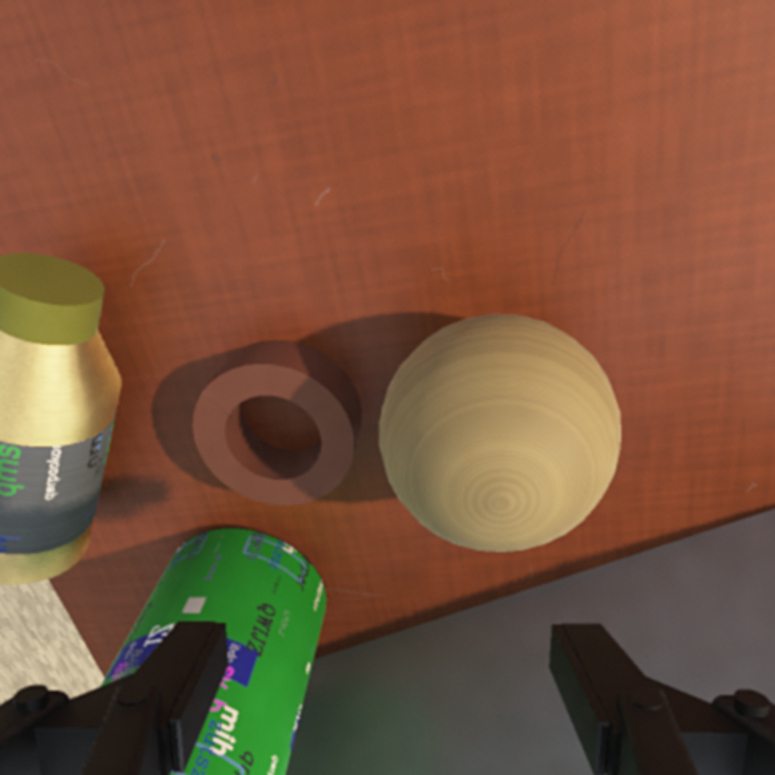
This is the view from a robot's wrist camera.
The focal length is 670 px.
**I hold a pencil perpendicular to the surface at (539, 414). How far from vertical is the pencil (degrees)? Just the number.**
39

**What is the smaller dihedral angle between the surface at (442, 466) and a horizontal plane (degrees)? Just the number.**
30

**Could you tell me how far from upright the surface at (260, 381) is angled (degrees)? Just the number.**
90

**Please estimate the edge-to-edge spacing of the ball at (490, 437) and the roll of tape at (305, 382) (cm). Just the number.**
1.4

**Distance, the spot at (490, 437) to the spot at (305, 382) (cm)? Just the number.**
7.0

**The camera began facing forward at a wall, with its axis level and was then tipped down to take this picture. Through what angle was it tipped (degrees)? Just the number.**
63

